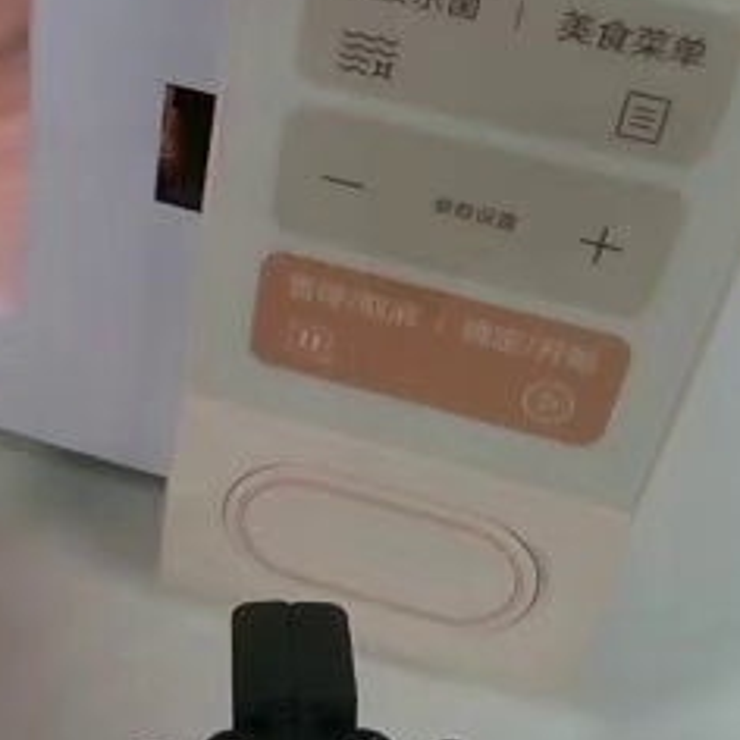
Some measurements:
The button at pixel <456, 208> — depth?
184 millimetres.

